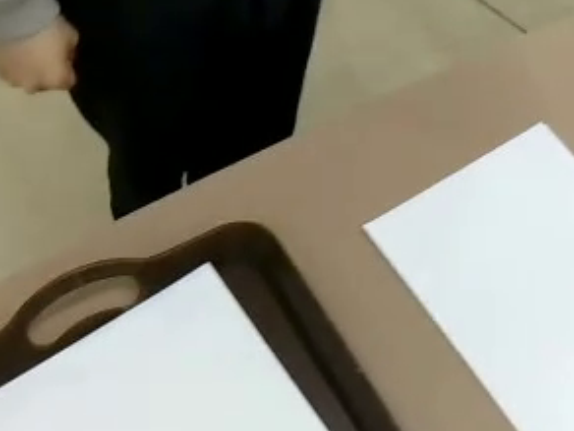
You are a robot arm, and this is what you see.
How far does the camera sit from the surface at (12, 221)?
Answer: 1.493m
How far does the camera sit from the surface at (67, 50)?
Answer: 0.680m
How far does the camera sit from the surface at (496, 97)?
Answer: 0.635m
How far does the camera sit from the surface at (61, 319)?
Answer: 0.481m
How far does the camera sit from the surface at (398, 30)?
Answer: 1.899m
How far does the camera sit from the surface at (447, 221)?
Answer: 0.562m
